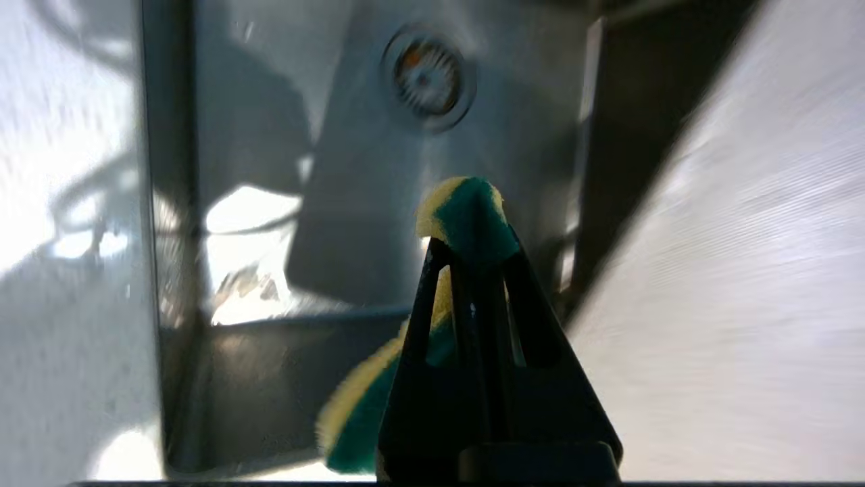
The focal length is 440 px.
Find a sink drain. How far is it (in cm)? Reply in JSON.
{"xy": [428, 72], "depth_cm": 49.0}
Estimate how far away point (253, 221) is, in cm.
42.6
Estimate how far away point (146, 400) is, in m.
0.223
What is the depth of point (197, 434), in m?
0.279
